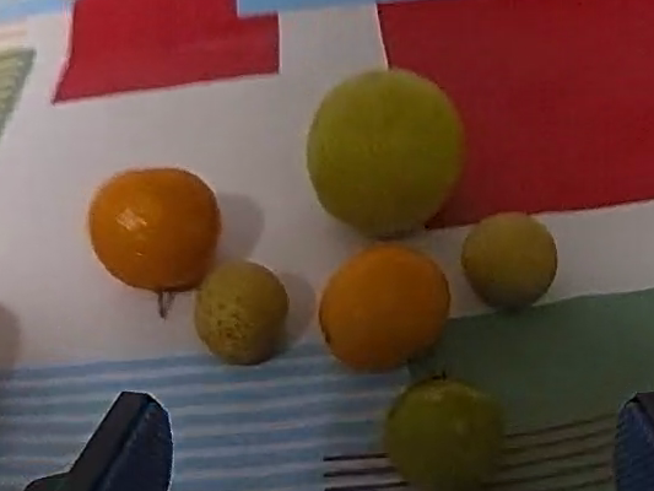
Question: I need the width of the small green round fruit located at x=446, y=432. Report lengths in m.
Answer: 0.028m

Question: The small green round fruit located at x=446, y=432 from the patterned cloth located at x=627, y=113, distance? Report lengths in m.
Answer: 0.168m

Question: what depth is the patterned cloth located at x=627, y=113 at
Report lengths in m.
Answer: 0.283m

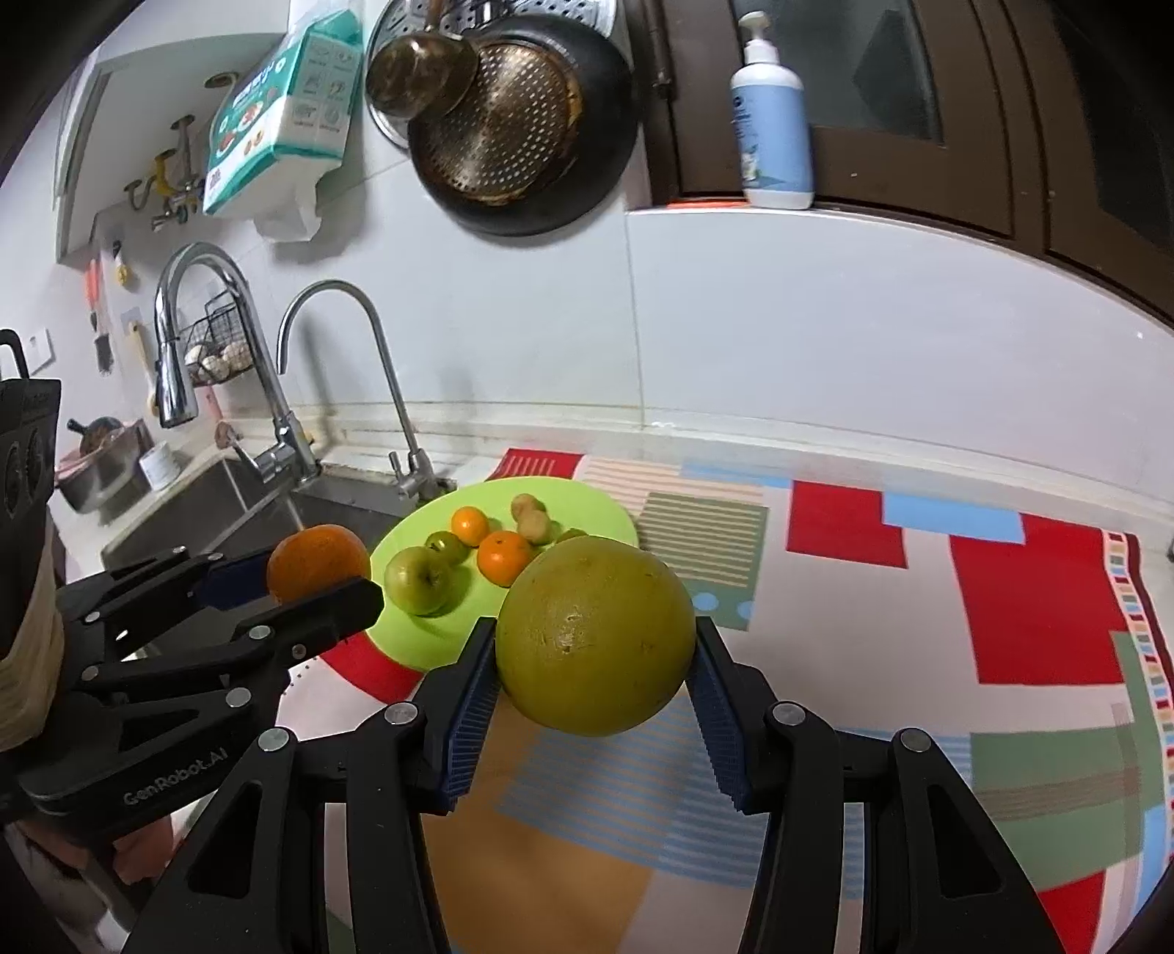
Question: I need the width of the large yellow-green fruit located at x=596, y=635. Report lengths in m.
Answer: 0.046m

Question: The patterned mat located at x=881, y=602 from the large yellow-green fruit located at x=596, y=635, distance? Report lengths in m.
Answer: 0.275m

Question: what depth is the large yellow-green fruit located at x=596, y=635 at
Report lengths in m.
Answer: 0.089m

